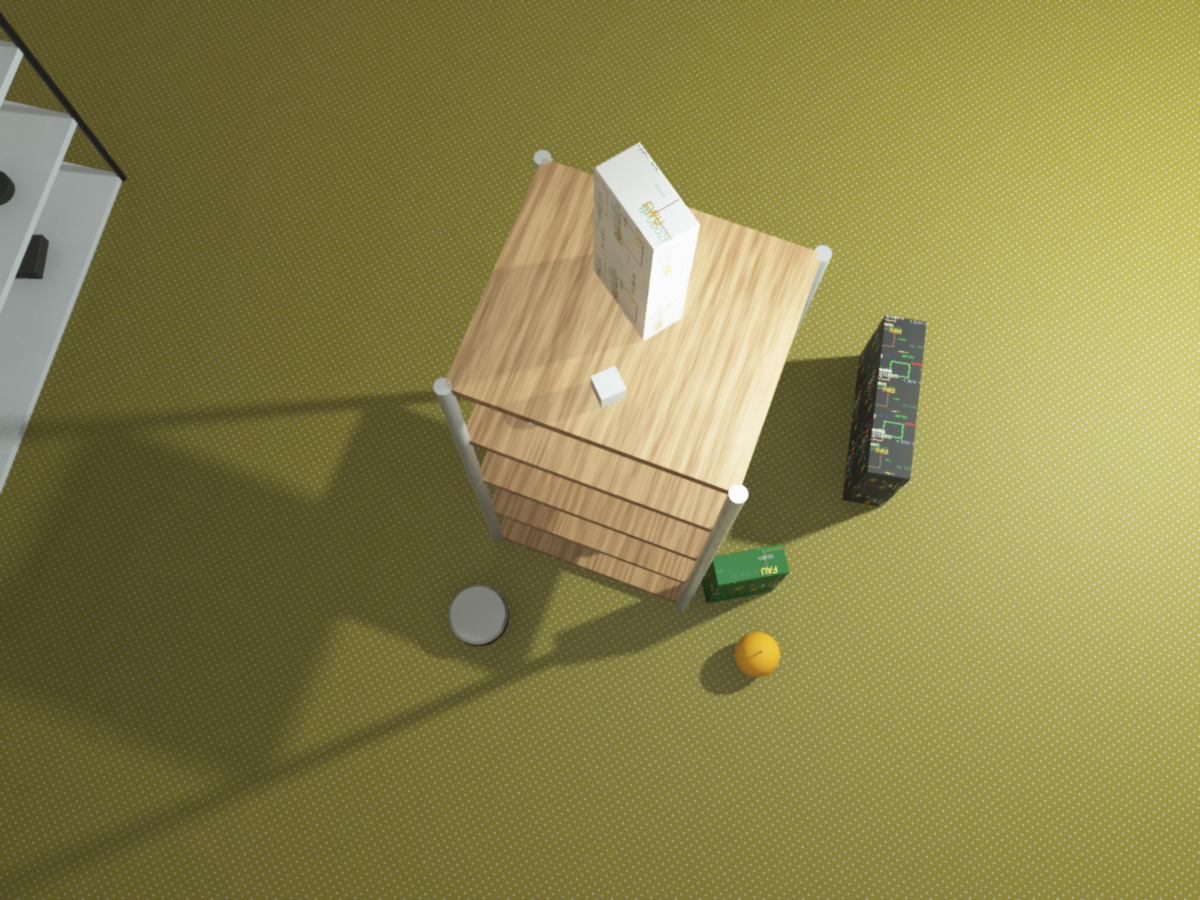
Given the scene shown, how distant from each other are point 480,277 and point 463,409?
21.8cm

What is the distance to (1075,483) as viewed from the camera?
1724mm

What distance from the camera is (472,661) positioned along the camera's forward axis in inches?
64.72

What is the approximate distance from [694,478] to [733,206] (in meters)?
0.921

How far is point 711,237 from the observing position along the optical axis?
1.096 metres

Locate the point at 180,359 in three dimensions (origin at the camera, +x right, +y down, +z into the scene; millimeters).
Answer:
(-640, -138, 1766)

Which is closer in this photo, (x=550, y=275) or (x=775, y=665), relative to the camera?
(x=550, y=275)

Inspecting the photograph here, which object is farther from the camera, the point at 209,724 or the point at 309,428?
the point at 309,428

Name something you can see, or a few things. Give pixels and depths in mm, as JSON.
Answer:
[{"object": "cube", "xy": [608, 387], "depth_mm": 1028}]

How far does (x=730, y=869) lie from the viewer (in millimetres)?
1570

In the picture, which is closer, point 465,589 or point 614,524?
point 614,524

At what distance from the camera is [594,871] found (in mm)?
1568

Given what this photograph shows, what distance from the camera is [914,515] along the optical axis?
67.25 inches

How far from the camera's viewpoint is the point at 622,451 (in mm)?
1037

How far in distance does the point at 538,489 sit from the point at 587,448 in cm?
17.3

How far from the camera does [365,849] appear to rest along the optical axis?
157.3cm

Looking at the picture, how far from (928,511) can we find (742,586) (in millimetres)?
339

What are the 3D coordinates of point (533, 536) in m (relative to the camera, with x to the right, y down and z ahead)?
(-0.096, 0.125, 1.679)
